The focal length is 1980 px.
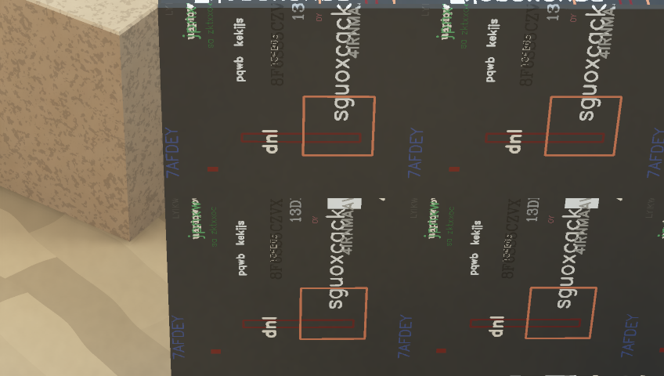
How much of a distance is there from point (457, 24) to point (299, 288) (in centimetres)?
9.2

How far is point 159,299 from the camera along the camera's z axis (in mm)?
679

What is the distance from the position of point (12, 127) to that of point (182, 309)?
19.1 centimetres

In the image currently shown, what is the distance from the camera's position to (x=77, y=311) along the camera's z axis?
67.4 cm

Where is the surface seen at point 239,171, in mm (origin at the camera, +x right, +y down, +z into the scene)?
(-24, -4, 512)

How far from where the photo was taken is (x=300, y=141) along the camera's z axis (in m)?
0.507

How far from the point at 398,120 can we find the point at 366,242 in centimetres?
4.0

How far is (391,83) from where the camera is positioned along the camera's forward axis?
49.7 cm

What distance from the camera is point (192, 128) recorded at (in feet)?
1.651

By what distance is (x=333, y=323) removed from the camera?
0.544 m

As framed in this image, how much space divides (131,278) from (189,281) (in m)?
0.158

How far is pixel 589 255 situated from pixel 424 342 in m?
0.053

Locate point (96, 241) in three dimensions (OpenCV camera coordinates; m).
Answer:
(-0.084, 0.019, 0.704)

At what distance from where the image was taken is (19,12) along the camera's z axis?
2.208 feet

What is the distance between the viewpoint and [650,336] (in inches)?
21.65

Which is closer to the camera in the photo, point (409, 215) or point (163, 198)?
point (409, 215)

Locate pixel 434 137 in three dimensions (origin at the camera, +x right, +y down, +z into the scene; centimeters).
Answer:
(2.6, -1.3, 50.7)

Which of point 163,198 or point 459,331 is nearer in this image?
point 459,331

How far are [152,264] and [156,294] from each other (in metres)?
0.017

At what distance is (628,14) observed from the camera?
487mm
